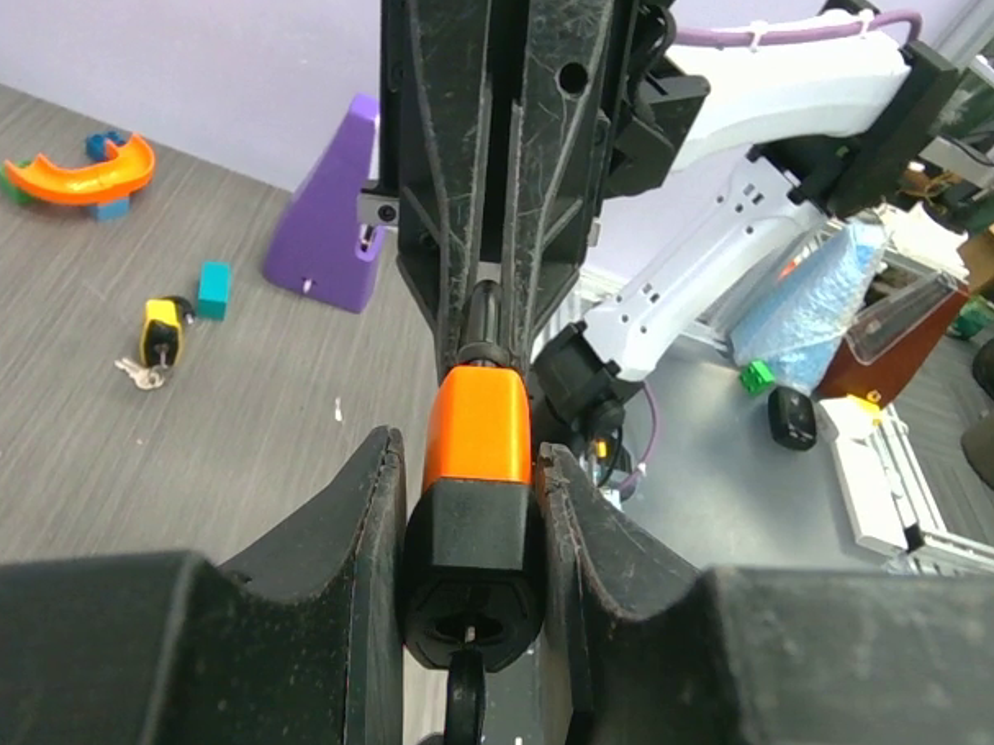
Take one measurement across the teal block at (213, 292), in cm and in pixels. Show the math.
Actual span ≈ 5.6 cm
Edge pixels: (210, 319), (217, 262)
Span in the image = sqrt((217 - 210)^2 + (319 - 262)^2) = 57 px
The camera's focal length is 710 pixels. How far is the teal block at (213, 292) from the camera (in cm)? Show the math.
Distance from the camera = focal length * actual span / span in the image = 710 * 5.6 / 57 = 69.8 cm
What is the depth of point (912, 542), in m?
0.81
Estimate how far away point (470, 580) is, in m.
0.11
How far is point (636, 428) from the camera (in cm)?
78.0
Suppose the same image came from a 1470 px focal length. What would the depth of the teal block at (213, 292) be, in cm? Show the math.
Distance from the camera = focal length * actual span / span in the image = 1470 * 5.6 / 57 = 144.4 cm
